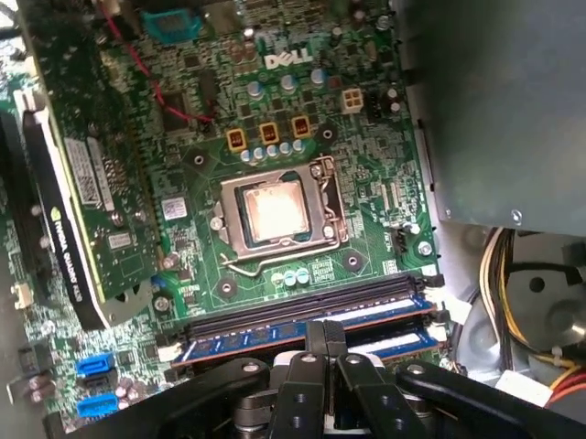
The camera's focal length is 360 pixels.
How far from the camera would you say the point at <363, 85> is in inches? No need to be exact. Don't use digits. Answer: eight inches
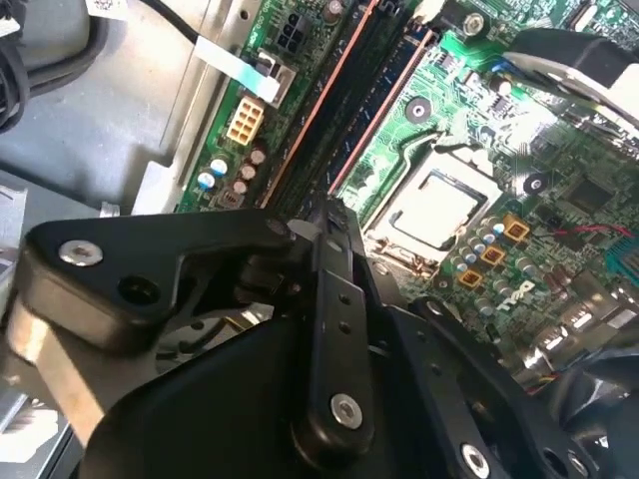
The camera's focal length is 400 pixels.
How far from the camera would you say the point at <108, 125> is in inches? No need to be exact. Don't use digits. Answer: eight inches
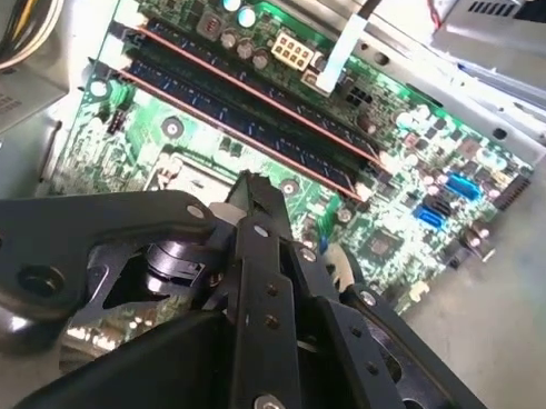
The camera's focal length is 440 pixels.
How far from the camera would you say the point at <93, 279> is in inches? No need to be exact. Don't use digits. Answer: three inches
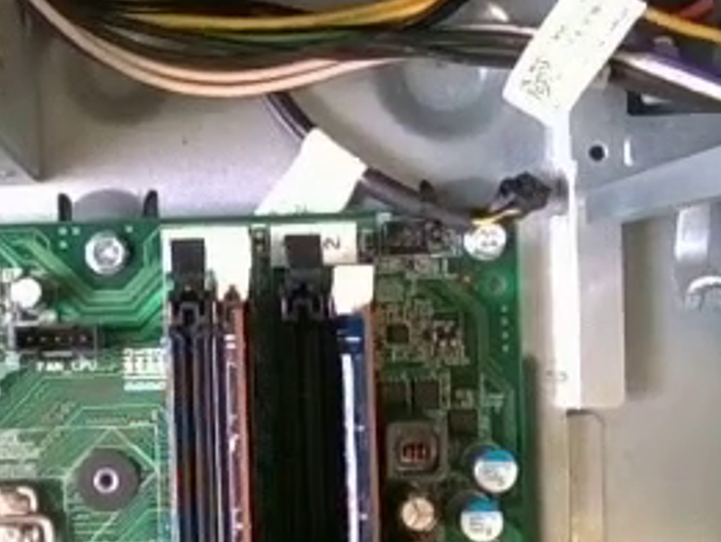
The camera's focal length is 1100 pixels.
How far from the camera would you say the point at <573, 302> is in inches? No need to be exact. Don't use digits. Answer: nine inches
